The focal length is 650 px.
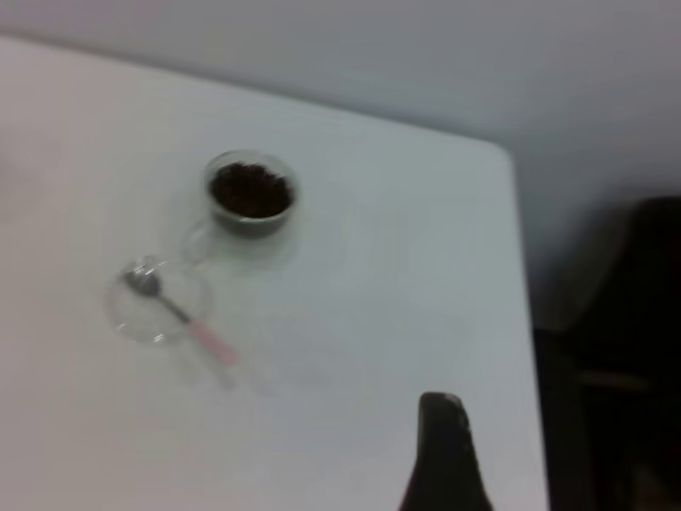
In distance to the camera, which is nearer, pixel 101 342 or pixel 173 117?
pixel 101 342

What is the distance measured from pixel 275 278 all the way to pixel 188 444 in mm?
171

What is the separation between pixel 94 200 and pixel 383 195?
289 millimetres

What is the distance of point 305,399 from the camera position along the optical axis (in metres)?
0.536

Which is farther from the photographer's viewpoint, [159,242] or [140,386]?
[159,242]

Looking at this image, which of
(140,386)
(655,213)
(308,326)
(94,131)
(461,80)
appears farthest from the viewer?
(655,213)

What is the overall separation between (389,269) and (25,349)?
1.070 ft

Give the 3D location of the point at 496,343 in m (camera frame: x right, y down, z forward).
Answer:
(0.150, 0.076, 0.606)

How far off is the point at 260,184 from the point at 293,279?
0.305 feet

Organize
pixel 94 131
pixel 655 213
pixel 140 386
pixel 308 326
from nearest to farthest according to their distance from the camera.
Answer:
pixel 140 386, pixel 308 326, pixel 94 131, pixel 655 213

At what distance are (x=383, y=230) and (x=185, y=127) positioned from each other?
239 mm

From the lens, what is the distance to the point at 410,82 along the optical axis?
2.401ft

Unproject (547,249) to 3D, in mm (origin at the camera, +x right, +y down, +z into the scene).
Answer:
(313, -18, 961)

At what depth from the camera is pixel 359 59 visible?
71.2 centimetres

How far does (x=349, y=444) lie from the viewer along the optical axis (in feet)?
1.710

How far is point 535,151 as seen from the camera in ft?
2.632

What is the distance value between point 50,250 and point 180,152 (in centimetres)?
16.8

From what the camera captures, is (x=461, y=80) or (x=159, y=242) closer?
(x=159, y=242)

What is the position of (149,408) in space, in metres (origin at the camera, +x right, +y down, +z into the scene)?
(-0.145, 0.114, 0.507)

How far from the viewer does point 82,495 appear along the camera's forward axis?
0.463m

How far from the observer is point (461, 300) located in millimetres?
627

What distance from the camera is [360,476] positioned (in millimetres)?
508

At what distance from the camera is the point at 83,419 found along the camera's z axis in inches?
19.40
